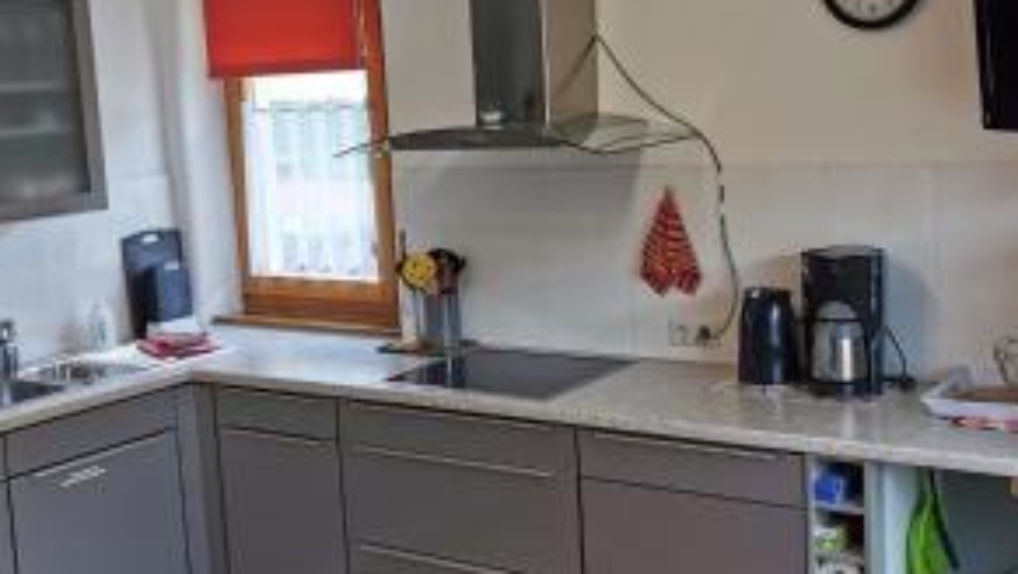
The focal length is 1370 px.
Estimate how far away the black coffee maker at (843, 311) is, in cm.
317.0
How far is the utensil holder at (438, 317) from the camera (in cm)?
404.3
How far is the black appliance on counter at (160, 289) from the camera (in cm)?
450.4
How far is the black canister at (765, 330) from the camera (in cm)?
330.3
